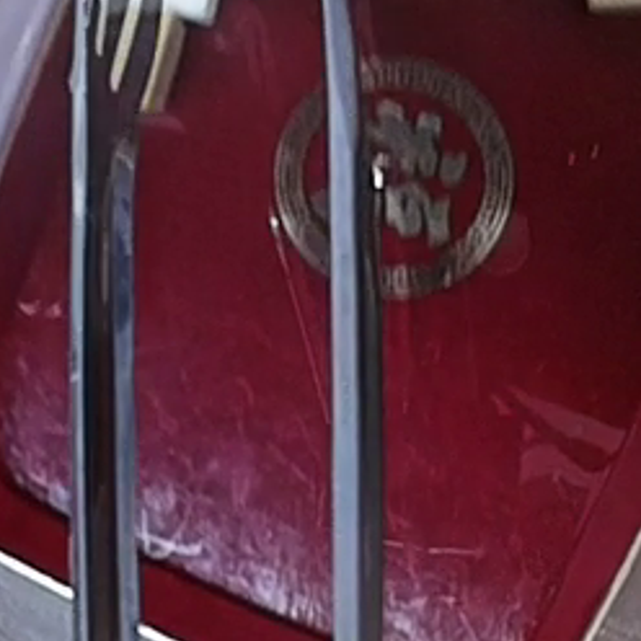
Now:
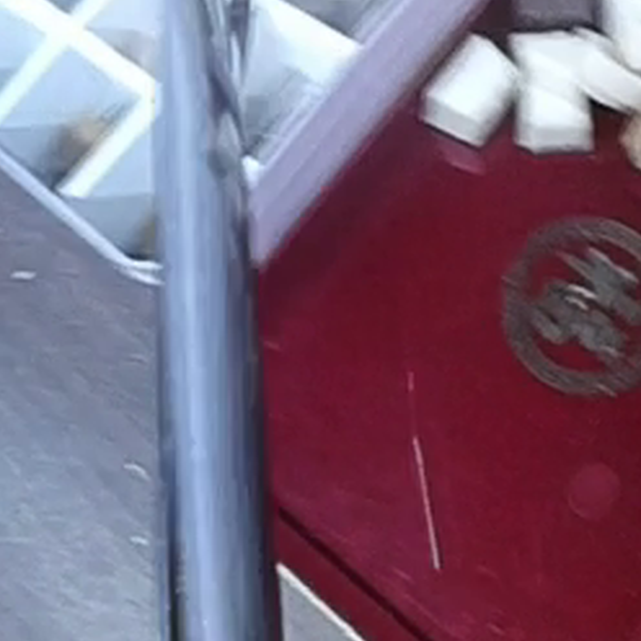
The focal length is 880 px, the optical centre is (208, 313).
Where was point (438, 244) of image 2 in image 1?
[177, 155]
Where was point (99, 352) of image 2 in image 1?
out of view
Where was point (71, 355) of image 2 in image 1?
out of view
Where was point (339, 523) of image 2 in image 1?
[171, 530]
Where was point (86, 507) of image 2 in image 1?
out of view
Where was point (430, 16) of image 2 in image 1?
out of view
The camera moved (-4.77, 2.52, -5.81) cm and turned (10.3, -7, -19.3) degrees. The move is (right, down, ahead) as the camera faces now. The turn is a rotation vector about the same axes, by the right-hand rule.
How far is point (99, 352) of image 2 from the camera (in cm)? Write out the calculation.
Same point in image 1: out of view, so can't triangulate
Depth ≈ 30.2 cm
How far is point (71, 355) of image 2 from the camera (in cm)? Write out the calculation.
Same point in image 1: out of view, so can't triangulate
Depth ≈ 30.6 cm
